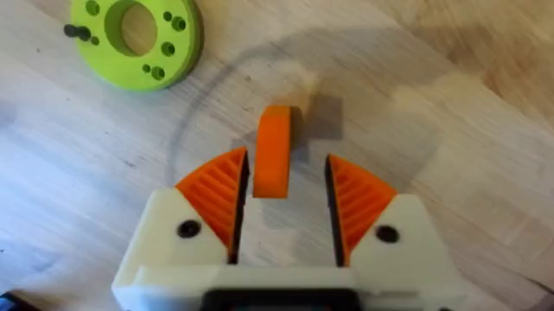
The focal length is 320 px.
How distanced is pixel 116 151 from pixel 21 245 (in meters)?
0.143

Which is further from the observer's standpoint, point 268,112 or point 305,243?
point 305,243

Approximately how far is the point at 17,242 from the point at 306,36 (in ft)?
1.065

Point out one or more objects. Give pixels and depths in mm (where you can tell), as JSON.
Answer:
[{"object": "small black screw", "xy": [78, 32], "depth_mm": 218}, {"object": "ring", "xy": [138, 34]}]

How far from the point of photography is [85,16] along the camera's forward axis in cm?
22.1

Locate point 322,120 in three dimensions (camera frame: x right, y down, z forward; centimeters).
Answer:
(3.3, -2.4, 25.4)

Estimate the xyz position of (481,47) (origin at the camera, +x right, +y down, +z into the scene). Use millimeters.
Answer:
(149, -76, 234)

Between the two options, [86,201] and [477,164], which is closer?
[477,164]

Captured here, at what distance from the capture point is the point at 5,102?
0.855 feet

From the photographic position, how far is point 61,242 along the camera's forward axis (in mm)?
296

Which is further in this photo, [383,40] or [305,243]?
[305,243]

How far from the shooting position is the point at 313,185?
26.9 centimetres

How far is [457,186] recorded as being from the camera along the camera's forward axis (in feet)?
0.867

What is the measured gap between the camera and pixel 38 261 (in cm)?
30.4

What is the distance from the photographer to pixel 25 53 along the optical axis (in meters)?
0.249

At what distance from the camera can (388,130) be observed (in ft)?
0.832

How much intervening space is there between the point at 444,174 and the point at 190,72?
0.729ft

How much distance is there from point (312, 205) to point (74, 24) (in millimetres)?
226
